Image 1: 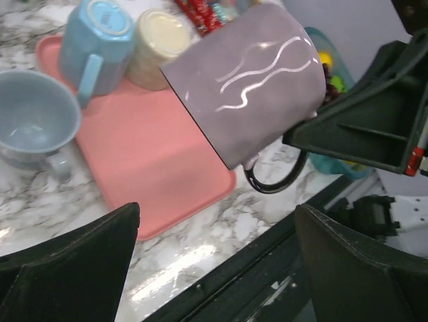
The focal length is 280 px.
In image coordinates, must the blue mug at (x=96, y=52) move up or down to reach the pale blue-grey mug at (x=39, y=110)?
down
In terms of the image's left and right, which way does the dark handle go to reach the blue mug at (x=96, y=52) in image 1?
left
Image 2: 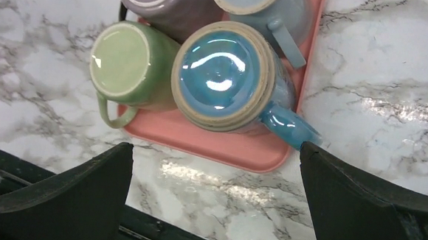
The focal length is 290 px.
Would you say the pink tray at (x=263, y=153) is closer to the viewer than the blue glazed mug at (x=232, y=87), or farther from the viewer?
farther
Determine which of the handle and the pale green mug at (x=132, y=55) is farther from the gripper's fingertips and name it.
pale green mug
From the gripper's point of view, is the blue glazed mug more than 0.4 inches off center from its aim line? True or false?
True.
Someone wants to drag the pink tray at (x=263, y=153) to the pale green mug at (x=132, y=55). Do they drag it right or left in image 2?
left
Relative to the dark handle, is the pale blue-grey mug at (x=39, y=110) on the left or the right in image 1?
left
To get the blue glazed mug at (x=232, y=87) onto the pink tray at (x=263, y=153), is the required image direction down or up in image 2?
down
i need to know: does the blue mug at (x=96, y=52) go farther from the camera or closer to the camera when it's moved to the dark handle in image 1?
closer
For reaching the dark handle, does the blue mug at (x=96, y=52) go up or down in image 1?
down
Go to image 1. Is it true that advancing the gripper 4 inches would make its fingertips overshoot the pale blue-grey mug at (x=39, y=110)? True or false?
False.
